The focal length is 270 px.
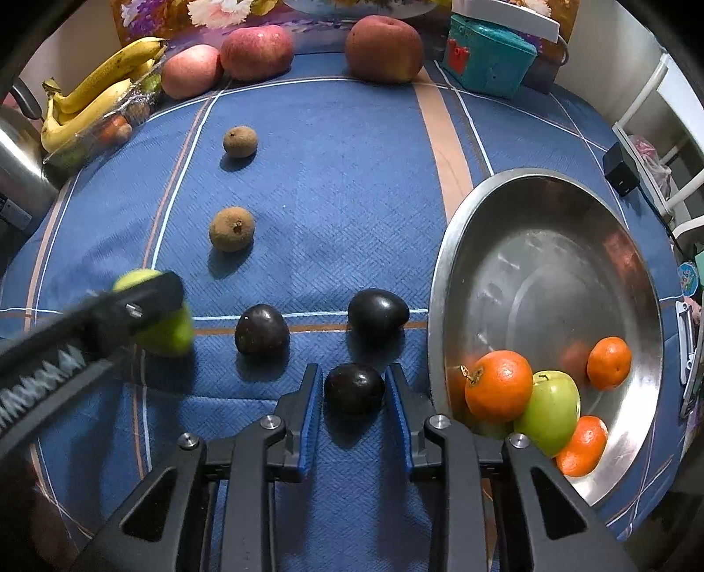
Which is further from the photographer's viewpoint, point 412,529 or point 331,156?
point 331,156

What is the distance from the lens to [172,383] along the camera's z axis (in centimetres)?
12.6

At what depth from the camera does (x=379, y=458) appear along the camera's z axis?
0.395 feet

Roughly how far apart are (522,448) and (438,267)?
8.0cm

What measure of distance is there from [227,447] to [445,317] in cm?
9.6

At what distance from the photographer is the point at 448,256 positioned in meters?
0.114

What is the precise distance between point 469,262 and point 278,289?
10.4 centimetres

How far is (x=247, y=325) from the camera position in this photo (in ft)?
0.388

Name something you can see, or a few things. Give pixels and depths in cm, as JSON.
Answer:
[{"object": "dark plum", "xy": [354, 390], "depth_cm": 11.3}, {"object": "green apple", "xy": [550, 409], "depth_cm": 9.5}, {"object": "steel bowl", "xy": [528, 247], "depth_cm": 15.2}]

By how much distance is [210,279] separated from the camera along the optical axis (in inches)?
5.60

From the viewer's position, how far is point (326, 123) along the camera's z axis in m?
0.173

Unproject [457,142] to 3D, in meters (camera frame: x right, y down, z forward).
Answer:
(0.084, -0.125, 0.172)

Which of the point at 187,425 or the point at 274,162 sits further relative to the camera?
the point at 274,162

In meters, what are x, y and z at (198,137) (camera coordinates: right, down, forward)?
(-0.131, -0.142, 0.173)

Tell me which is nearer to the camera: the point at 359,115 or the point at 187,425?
the point at 187,425

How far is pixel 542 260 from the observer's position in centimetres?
15.1

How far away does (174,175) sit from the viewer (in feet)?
0.535

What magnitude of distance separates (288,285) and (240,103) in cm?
19.1
